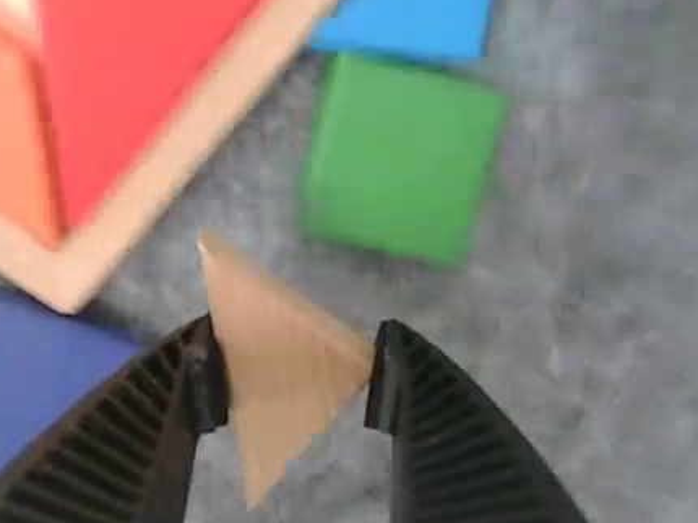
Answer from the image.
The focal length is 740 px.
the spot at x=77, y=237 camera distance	13.9 cm
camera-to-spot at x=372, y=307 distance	17.0 cm
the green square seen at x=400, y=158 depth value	15.0 cm
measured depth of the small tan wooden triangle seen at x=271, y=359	12.3 cm
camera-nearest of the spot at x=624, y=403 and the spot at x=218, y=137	the spot at x=218, y=137
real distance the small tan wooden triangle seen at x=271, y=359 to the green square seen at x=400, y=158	5.1 cm
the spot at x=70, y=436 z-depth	9.5 cm
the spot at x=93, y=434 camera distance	9.7 cm
